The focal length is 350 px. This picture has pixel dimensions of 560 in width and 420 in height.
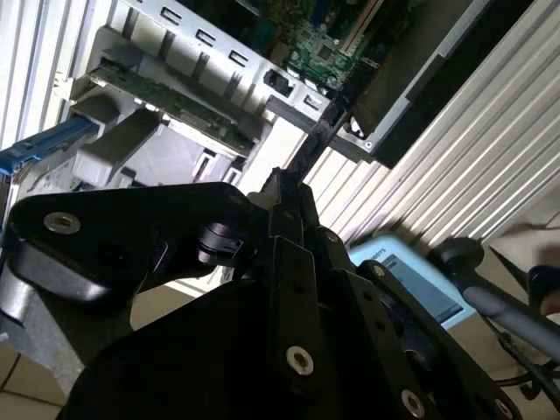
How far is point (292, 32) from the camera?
342 millimetres

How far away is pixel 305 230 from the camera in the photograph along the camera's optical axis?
0.13 metres

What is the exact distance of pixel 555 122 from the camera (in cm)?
40.1

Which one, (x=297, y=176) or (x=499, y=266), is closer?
(x=297, y=176)

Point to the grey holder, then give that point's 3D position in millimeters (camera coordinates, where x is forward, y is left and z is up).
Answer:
[131,139], at (338, 144, 68)

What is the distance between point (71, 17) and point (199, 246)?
374 millimetres

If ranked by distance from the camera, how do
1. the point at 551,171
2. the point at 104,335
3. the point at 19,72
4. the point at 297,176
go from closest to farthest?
the point at 104,335, the point at 297,176, the point at 19,72, the point at 551,171

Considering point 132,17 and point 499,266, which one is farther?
point 499,266

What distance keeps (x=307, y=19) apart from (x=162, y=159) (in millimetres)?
230

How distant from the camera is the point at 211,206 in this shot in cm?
10.2

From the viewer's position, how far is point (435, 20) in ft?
0.93

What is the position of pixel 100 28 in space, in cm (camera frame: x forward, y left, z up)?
(35.3, 18.5, 18.7)

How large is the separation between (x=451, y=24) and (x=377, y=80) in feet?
0.44

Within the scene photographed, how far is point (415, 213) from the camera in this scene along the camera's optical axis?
1.530 feet

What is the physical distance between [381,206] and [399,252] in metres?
0.07

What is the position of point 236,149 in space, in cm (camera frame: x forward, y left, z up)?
(34.3, 4.2, 5.9)

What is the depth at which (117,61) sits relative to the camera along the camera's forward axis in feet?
1.09

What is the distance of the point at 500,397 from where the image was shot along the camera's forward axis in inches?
3.19
